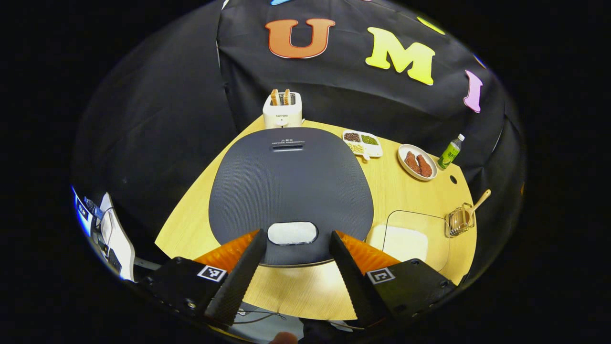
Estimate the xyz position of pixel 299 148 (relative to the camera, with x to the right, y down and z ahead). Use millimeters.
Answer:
(-8, -43, 213)

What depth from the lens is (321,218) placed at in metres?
0.15

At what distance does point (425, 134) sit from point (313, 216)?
816 mm

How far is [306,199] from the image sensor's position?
0.16 meters

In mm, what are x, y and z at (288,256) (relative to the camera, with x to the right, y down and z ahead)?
(-15, 89, 127)

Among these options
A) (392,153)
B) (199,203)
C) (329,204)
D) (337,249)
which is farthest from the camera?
(392,153)

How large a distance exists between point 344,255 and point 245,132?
0.58 metres

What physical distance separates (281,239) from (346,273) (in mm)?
72

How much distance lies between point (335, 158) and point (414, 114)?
0.66 m

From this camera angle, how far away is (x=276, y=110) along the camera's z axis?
1.265 feet

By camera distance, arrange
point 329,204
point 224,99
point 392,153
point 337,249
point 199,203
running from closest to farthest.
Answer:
1. point 337,249
2. point 329,204
3. point 199,203
4. point 392,153
5. point 224,99

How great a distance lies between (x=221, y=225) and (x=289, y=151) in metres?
0.14

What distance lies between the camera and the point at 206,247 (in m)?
0.25

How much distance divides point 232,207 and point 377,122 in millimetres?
721

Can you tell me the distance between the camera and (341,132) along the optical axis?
0.58 metres

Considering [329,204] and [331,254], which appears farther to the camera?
[329,204]

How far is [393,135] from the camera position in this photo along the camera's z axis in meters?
0.65

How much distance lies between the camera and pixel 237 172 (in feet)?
0.60

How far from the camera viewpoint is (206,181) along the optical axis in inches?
15.01

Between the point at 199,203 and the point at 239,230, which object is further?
the point at 199,203

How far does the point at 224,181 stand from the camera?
0.17 meters

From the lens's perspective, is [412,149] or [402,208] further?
[412,149]

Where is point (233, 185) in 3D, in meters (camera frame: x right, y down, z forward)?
(-0.086, 0.014, 0.171)
